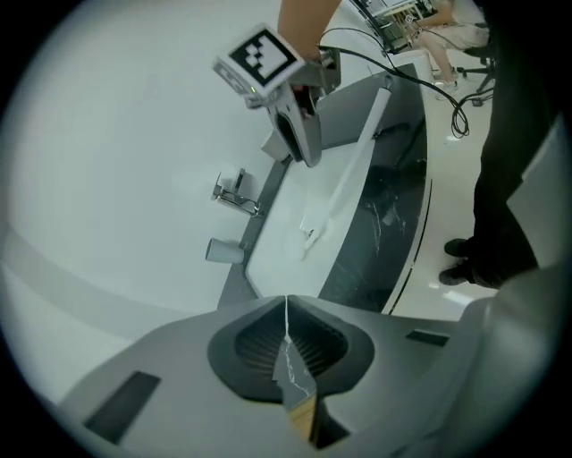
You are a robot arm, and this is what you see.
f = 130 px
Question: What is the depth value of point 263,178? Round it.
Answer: ~22 in

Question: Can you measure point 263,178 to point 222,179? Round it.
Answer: ~6 in

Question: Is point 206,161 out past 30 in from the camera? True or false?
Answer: False

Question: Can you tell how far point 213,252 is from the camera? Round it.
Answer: ~16 in

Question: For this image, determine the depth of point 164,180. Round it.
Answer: ~14 in

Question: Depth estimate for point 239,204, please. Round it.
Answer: ~18 in

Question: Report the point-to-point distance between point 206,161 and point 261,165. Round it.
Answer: ~9 in

